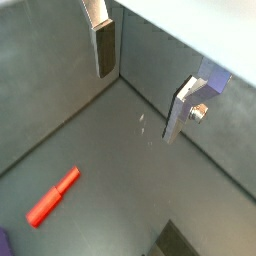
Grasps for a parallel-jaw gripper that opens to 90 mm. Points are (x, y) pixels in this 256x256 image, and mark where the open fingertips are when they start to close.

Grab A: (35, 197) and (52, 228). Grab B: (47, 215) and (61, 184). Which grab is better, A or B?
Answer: A

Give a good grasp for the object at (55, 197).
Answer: [[46, 191], [64, 207]]

